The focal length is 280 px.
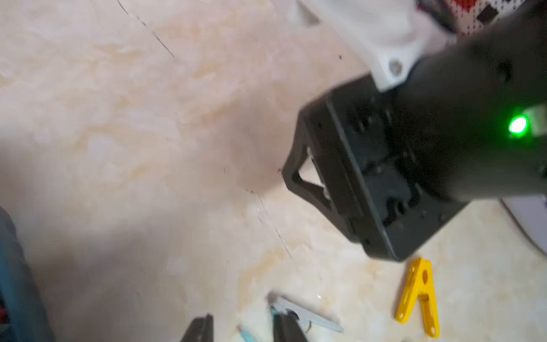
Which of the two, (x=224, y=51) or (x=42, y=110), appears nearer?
(x=42, y=110)

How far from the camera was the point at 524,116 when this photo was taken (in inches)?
3.57

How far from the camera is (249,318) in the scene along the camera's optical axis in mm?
216

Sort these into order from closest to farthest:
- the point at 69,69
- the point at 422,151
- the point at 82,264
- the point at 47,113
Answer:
1. the point at 422,151
2. the point at 82,264
3. the point at 47,113
4. the point at 69,69

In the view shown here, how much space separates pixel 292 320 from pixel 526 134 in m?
0.085

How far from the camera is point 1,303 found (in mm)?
170

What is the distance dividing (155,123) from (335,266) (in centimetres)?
20.6

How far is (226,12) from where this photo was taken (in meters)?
0.363

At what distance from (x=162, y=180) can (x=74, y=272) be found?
9.3cm

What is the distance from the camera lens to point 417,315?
25.3cm

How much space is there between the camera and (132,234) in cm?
21.8

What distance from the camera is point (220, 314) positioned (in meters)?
0.212

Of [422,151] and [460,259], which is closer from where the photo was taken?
[422,151]

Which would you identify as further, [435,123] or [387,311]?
[387,311]

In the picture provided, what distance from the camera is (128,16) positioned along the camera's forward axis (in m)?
0.319

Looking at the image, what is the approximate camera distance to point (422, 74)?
11.8 cm

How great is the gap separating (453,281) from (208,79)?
297 mm

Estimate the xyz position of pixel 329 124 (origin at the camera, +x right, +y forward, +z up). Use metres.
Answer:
(0.022, 0.120, 0.018)

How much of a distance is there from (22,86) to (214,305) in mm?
263

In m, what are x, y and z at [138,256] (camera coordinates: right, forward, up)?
(-0.105, 0.212, -0.062)

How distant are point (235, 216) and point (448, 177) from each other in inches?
6.66

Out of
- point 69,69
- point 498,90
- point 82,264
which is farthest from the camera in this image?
point 69,69

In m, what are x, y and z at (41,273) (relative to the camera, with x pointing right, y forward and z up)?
(-0.168, 0.189, -0.070)
